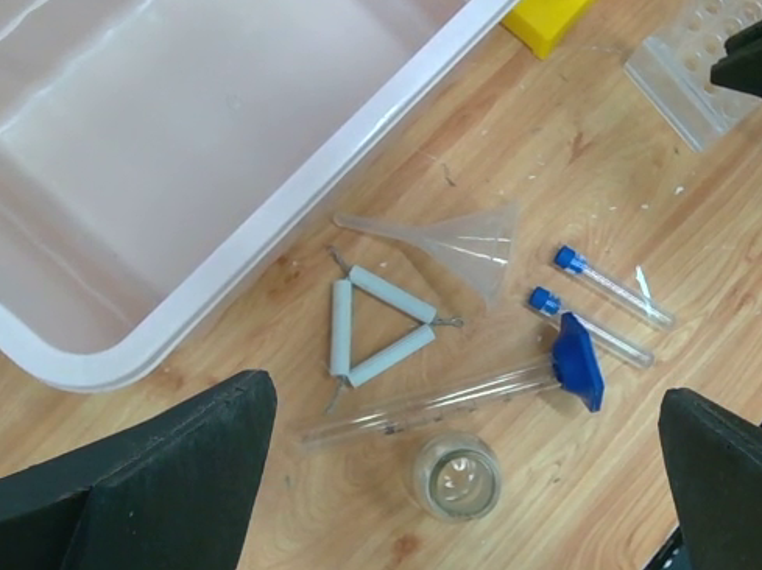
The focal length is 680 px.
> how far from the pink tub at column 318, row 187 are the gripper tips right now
Roughly 13.2 cm
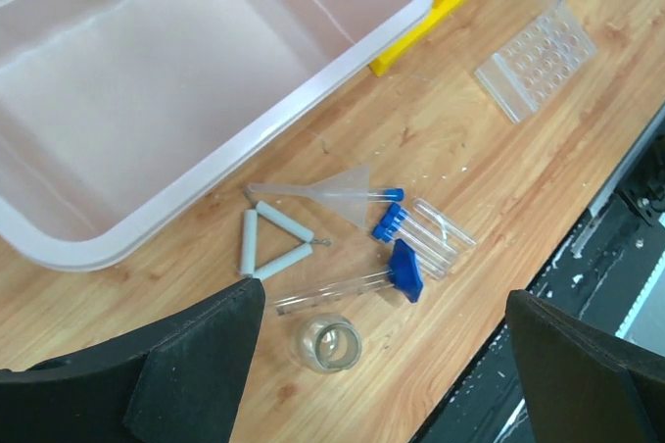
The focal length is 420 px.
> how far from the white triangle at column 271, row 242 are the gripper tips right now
Roughly 23.6 cm
